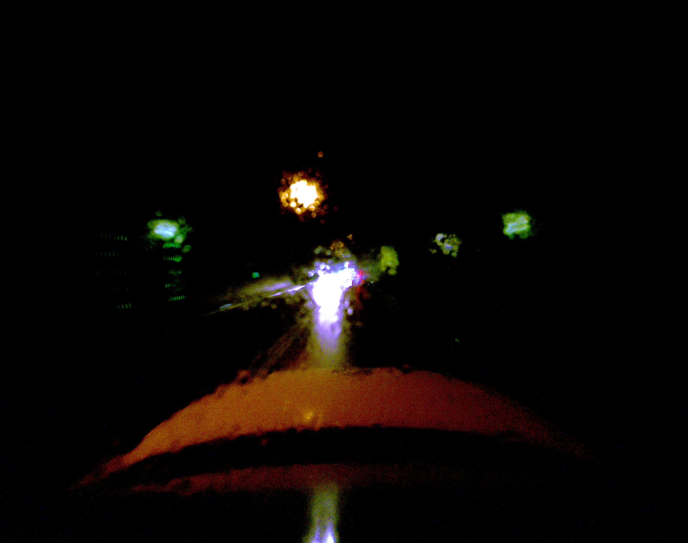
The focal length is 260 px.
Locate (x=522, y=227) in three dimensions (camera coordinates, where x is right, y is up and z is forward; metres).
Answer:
(5.93, 1.44, 8.81)

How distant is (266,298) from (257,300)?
4.06 feet

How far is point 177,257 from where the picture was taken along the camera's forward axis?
30.6 feet

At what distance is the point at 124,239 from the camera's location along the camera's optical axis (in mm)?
7919

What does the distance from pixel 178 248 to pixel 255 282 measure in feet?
26.7

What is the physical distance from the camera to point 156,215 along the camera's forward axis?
28.5 feet

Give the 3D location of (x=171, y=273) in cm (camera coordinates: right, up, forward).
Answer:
(-659, -14, 956)

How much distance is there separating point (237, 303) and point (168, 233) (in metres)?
4.32

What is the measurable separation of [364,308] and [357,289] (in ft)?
9.77

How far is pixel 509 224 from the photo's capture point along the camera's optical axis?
8.96m

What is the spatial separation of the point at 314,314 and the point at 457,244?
8.57 meters

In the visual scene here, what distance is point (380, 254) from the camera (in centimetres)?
3329

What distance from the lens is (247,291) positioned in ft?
53.3

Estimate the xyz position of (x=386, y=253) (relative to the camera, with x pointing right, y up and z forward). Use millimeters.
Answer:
(4812, 2128, 33199)

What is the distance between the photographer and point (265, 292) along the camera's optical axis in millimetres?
18804

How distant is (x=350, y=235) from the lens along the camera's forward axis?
1311 inches

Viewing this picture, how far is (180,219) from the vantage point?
10.0 metres
